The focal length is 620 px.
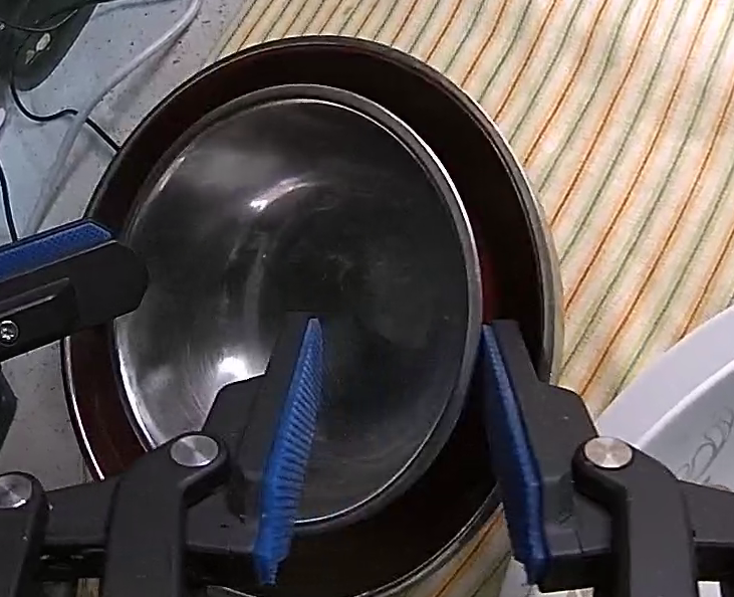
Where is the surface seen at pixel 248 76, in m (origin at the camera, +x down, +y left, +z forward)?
(-0.059, 0.033, 0.159)

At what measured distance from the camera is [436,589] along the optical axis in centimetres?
18.7

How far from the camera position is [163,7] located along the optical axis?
34.3 centimetres

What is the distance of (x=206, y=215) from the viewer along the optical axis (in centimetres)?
17.2

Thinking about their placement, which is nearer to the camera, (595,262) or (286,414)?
(286,414)

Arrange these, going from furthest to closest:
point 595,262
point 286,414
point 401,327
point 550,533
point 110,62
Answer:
point 110,62 > point 595,262 > point 401,327 > point 286,414 > point 550,533

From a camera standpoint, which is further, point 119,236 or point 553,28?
point 553,28

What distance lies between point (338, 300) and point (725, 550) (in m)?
0.117

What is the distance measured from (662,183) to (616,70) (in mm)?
42

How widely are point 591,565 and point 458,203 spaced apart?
0.256 feet

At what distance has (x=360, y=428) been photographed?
0.157 meters

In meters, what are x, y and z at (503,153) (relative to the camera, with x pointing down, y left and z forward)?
(-0.030, -0.028, 0.124)

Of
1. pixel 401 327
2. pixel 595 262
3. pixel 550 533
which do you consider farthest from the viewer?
pixel 595 262

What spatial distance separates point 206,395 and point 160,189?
0.061m

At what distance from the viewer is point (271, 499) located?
8.1cm

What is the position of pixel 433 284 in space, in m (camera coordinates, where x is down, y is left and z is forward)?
(-0.003, -0.016, 0.148)

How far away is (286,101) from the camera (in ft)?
0.490

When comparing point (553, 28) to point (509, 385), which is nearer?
point (509, 385)

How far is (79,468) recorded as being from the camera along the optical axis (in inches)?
12.01

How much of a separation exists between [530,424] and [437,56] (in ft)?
0.546

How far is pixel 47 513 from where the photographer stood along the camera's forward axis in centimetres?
7.4

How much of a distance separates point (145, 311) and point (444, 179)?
0.098 metres

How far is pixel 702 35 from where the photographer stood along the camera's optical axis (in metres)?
0.168
